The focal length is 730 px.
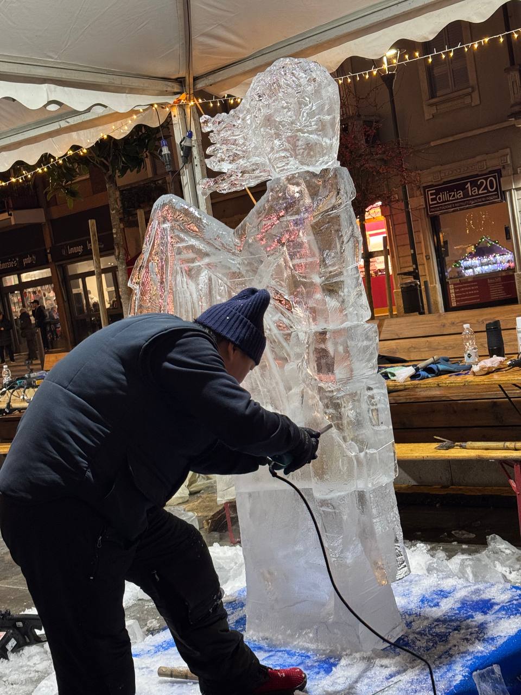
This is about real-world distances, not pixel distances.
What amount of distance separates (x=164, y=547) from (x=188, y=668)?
0.74m

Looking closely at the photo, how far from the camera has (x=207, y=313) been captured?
2.39 meters

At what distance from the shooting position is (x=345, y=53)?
4.39 meters

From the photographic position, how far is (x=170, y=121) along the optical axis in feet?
32.9

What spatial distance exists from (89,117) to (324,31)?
5.94 feet

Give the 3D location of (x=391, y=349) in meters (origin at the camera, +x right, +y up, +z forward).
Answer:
(1.01, -0.01, 5.58)

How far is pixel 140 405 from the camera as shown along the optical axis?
2.15 metres

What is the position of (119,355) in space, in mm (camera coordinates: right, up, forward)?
(-417, -23, 2146)

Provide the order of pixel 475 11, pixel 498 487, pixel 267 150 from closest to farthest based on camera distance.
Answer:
pixel 267 150, pixel 475 11, pixel 498 487

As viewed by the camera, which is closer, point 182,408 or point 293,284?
point 182,408

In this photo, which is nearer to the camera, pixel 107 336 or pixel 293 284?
pixel 107 336

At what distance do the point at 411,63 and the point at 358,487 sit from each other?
48.5 feet

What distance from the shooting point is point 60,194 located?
21.7 m

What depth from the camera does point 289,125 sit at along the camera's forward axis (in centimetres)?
289

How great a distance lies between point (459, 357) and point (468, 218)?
11.1 metres

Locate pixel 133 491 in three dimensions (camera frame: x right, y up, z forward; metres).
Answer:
(-0.39, -0.44, 2.21)

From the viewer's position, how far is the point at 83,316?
21.2 meters

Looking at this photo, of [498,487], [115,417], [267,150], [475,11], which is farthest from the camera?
[498,487]

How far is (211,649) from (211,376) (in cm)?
108

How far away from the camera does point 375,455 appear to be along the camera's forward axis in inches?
118

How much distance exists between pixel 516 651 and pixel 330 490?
0.91m

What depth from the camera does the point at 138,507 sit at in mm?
2227

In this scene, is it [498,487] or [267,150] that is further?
[498,487]
